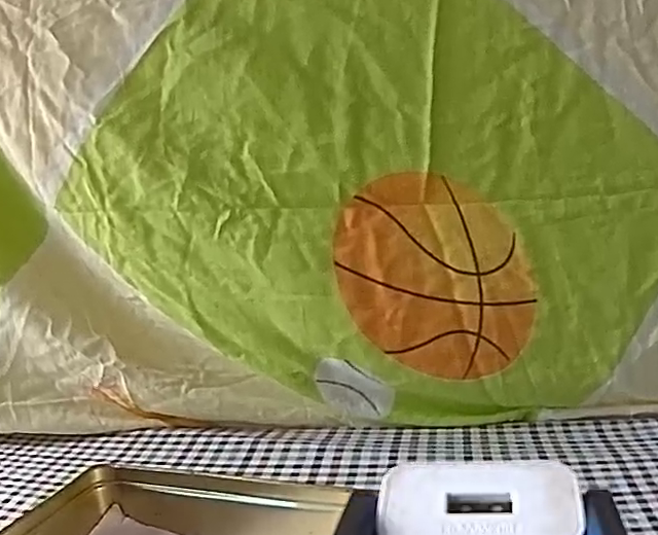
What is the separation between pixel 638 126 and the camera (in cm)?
44.2

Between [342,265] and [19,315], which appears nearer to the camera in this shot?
[342,265]

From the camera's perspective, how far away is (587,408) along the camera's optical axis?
477 millimetres

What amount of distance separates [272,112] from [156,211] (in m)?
0.115

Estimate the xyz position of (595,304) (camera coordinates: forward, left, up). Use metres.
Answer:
(0.459, -0.207, -0.026)

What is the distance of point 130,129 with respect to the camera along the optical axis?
1.533ft

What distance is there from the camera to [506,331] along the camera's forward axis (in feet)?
1.523

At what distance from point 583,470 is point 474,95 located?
286 millimetres

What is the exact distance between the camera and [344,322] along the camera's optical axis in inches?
18.61

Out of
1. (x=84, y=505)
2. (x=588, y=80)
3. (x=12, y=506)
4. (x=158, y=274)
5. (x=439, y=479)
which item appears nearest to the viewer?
(x=439, y=479)

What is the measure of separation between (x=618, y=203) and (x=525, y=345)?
0.440 feet

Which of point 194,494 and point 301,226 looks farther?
point 301,226

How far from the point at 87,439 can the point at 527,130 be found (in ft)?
1.463

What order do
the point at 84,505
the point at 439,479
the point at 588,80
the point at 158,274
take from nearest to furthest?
the point at 439,479, the point at 84,505, the point at 588,80, the point at 158,274

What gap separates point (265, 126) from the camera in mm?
461

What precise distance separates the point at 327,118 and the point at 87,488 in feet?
0.973

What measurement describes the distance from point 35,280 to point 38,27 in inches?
8.28

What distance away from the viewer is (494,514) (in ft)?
0.335

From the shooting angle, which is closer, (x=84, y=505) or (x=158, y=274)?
(x=84, y=505)

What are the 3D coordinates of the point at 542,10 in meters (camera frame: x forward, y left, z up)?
(0.440, -0.153, 0.204)

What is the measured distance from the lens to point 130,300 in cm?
50.2

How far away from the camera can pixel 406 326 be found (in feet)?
1.539

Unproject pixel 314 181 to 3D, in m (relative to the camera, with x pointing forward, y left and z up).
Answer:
(0.464, 0.012, 0.063)
